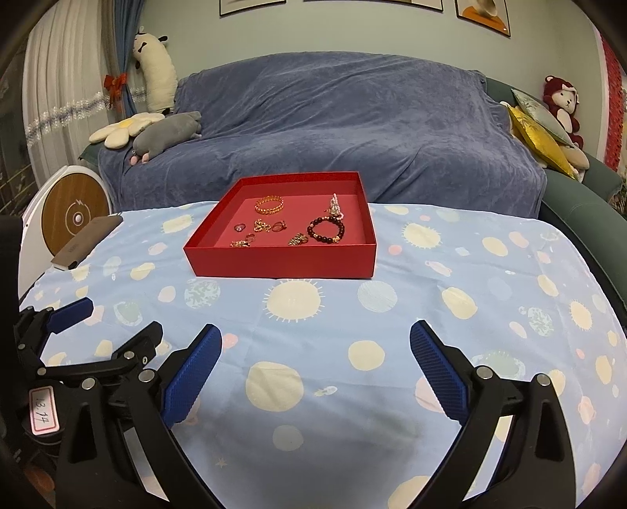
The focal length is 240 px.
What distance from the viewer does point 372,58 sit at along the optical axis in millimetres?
1045

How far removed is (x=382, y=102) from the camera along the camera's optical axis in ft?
3.34

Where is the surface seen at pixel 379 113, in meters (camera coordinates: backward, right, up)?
(-1.024, 0.329, 0.702)

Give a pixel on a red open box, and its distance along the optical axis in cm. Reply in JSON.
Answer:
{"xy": [282, 262], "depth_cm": 28.1}

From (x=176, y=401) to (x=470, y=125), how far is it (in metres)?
1.42

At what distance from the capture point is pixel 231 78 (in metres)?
1.17

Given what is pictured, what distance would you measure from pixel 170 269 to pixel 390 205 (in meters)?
0.41

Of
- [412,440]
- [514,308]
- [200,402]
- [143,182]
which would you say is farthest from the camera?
[143,182]

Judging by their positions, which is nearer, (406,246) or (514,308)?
(514,308)

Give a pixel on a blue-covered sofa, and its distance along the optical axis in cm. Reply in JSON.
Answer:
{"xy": [333, 129], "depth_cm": 98.2}

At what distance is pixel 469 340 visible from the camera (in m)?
0.20

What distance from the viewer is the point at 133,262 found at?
33.3 cm

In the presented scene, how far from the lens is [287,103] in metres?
1.06

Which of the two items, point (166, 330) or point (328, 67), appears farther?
point (328, 67)

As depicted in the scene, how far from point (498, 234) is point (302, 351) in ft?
1.30

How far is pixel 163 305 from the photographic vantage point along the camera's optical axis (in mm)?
264

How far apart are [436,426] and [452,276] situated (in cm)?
19.5

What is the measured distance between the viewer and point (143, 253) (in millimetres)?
353

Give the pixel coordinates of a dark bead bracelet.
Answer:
(326, 231)

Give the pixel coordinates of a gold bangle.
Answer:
(269,204)

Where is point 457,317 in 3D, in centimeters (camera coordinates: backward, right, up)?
(-22.9, 16.1, -7.1)
